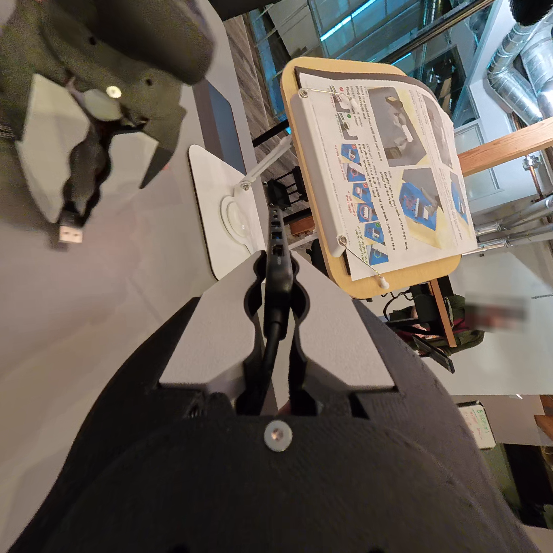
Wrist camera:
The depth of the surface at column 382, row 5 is 432 centimeters.
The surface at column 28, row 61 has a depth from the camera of 13 centimeters.
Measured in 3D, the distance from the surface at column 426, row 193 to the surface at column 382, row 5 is 657 centimeters.
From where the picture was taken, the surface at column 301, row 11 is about 405 centimeters away.
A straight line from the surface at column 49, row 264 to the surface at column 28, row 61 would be 12 centimeters long.
